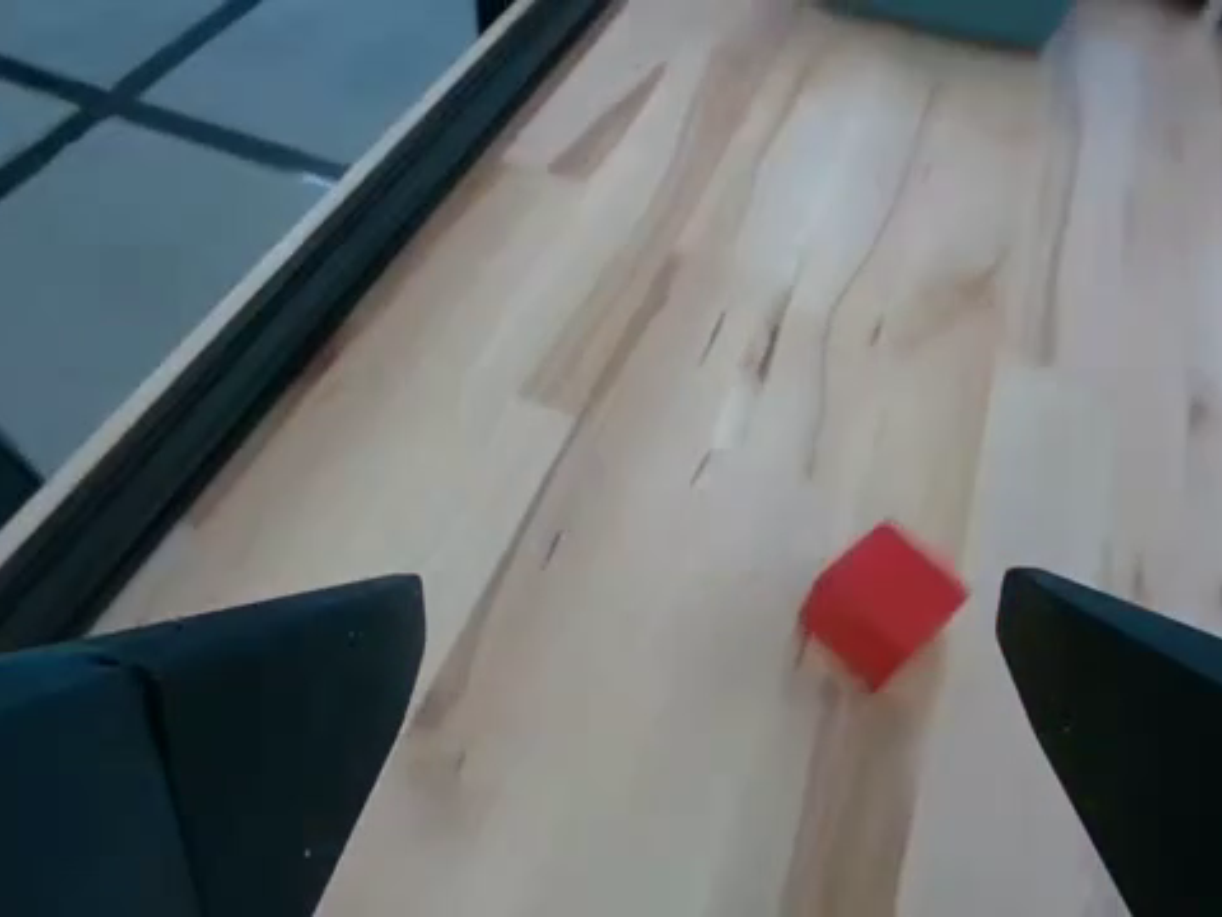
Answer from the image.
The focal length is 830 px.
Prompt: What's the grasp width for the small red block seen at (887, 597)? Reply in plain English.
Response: The small red block seen at (887, 597) is roughly 0.031 m across.

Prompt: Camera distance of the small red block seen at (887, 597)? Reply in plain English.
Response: From the viewpoint of this photo, the small red block seen at (887, 597) is 0.222 m away.

